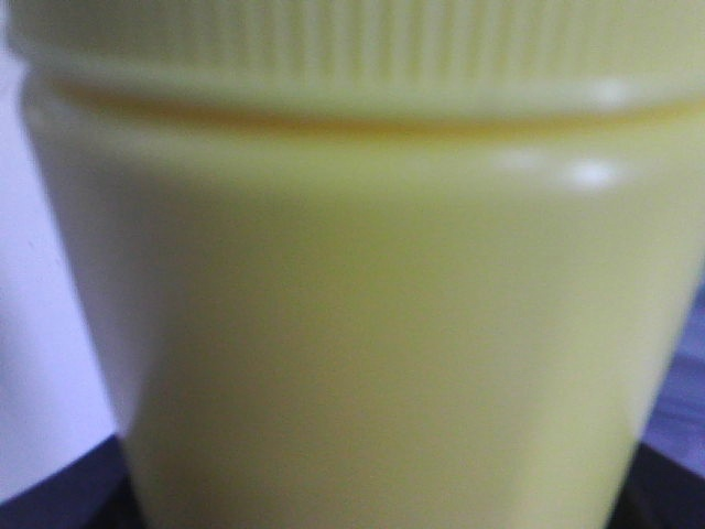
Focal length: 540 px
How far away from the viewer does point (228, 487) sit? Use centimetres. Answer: 6.0cm
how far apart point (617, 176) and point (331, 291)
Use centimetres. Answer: 2.9cm
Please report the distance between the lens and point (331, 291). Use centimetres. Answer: 4.7cm
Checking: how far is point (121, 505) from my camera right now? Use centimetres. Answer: 6.1cm
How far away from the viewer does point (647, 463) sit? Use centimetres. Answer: 6.1cm
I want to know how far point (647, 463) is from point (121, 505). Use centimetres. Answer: 5.9cm
